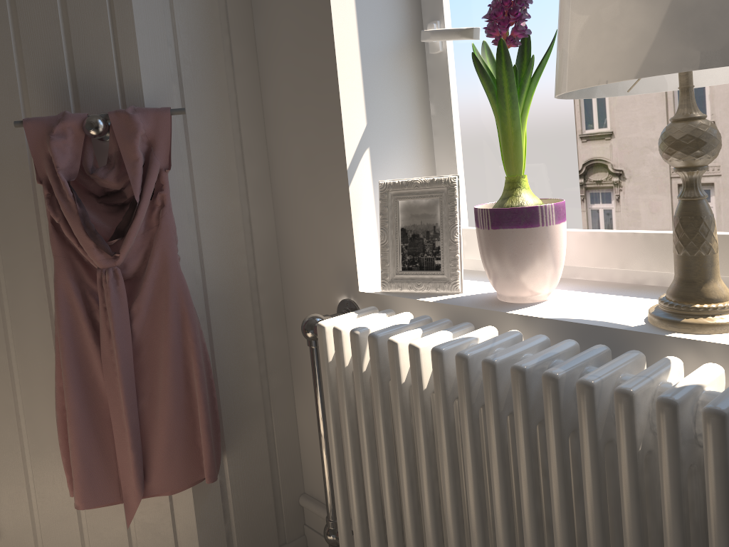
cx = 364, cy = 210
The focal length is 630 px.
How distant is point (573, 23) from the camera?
2.68ft

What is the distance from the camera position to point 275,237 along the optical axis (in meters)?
1.51

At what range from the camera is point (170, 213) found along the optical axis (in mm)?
1315

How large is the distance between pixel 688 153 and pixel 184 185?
974 mm

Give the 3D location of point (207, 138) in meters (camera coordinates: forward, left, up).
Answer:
(1.40, 0.35, 0.16)

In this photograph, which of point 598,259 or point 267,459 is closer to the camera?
point 598,259

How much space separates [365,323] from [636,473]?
1.74 ft

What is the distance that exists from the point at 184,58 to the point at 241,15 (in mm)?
187

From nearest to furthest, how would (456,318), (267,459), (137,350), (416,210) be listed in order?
(456,318)
(416,210)
(137,350)
(267,459)

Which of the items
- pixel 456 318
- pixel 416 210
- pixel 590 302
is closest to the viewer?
pixel 590 302

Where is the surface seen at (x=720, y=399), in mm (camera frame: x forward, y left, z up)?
(652, -370, -197)

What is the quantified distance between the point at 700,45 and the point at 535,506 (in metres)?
0.60

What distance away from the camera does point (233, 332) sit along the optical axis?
144 centimetres

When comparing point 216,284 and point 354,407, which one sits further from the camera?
point 216,284

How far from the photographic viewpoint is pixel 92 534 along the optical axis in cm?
139

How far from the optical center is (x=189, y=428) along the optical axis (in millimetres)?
1339

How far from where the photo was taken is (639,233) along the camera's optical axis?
3.56ft

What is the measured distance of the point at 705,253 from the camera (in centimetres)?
84

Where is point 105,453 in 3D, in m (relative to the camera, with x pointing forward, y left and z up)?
(1.31, 0.54, -0.51)

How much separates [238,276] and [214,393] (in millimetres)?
260

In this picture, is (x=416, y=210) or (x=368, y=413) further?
(x=416, y=210)

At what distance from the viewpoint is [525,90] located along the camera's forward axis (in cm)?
105

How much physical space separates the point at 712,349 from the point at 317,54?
2.94 feet
